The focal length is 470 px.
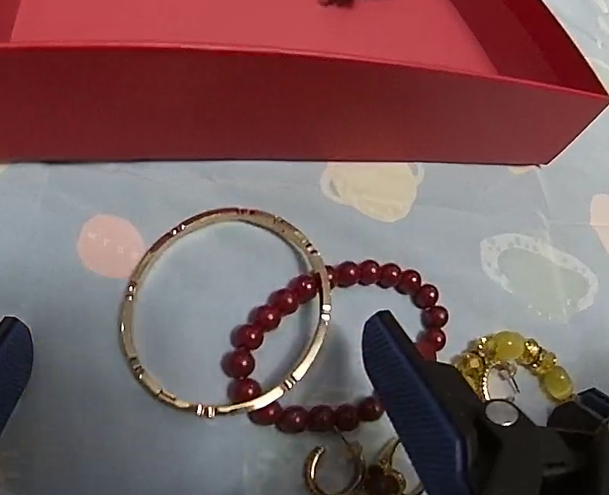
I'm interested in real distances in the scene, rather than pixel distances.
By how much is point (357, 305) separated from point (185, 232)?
57 millimetres

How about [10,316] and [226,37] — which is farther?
[226,37]

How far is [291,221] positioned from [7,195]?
0.088 meters

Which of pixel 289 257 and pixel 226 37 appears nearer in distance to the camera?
pixel 289 257

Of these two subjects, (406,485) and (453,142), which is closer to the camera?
(406,485)

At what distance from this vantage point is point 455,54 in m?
0.225

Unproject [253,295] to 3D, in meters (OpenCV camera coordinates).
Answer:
(-0.014, 0.014, 0.135)

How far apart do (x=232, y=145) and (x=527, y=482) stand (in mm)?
119

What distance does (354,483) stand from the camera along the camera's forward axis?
0.122 m

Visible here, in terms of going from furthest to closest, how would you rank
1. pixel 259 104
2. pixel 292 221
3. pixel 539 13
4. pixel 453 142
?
pixel 539 13, pixel 453 142, pixel 292 221, pixel 259 104

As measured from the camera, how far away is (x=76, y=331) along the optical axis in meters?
0.112

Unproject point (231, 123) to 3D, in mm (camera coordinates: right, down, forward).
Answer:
(-20, -35, 130)

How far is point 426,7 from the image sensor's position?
0.239 metres

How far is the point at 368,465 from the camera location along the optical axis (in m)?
0.126

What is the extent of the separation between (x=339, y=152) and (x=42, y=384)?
0.116 meters

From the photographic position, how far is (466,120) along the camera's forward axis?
15.7 centimetres

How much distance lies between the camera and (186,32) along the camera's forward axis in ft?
0.554

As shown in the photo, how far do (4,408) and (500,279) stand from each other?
0.543 ft

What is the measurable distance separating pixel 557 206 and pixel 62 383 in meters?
0.213

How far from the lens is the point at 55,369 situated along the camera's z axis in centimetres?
10.6

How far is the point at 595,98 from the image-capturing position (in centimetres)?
16.3

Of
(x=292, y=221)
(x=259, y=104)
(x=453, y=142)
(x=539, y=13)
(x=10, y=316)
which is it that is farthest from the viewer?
(x=539, y=13)

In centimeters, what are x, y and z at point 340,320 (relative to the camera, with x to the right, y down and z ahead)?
(1.1, 2.2, 14.3)
